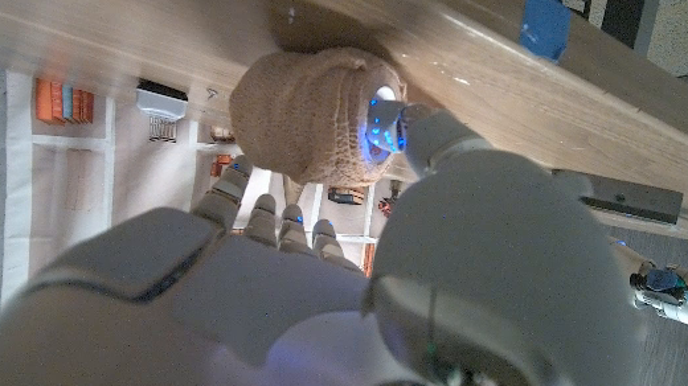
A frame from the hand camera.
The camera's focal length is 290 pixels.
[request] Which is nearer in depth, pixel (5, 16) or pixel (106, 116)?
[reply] pixel (5, 16)
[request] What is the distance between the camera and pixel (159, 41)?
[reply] 19.5 centimeters
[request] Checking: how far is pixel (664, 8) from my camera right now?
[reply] 116.9 centimeters
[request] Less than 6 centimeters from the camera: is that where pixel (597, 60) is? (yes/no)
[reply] no
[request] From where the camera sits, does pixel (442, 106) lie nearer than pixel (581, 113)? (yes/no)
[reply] no
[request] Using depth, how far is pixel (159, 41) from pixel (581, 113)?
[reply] 25.5 centimeters
